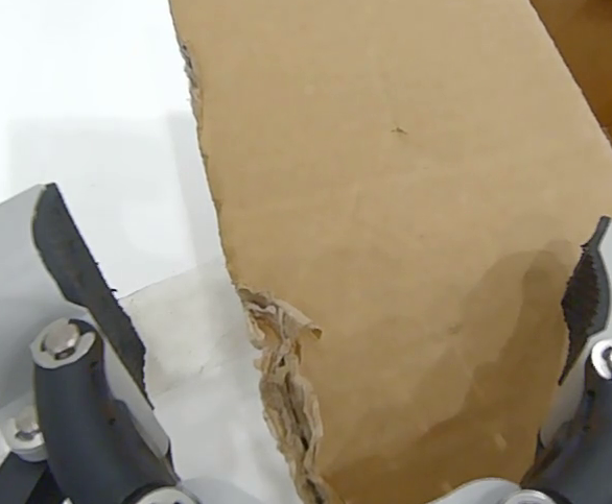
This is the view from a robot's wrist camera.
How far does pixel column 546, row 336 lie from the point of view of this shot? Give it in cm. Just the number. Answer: 11.6
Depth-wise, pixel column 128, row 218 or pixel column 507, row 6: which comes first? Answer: pixel column 507, row 6
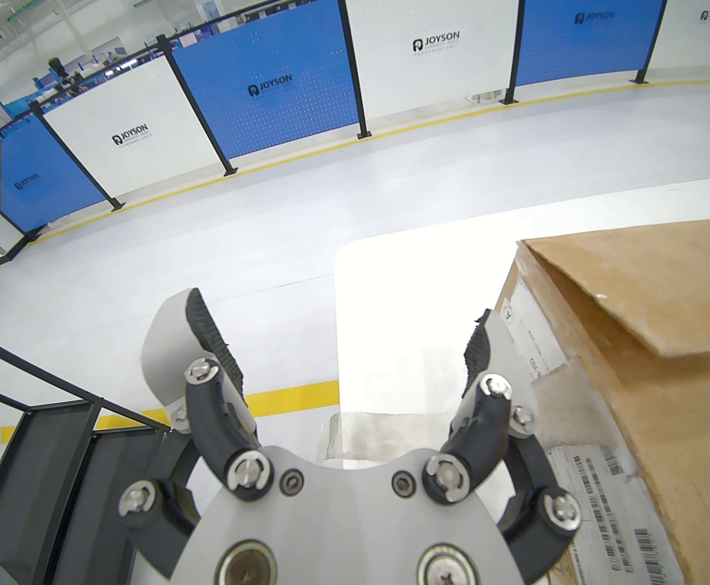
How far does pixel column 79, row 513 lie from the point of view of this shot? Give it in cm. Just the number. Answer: 85.0
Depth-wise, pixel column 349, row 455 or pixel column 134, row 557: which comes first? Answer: pixel column 349, row 455
